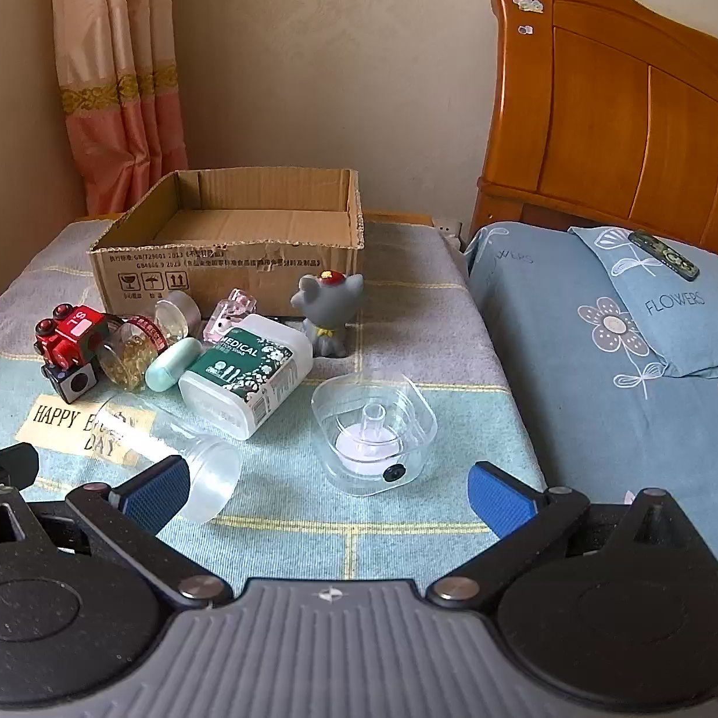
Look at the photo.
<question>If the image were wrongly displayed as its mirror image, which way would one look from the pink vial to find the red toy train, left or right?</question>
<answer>Right.</answer>
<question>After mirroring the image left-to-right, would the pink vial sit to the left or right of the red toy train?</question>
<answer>Left.</answer>
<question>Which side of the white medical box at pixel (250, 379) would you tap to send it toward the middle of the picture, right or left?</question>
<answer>Left.</answer>
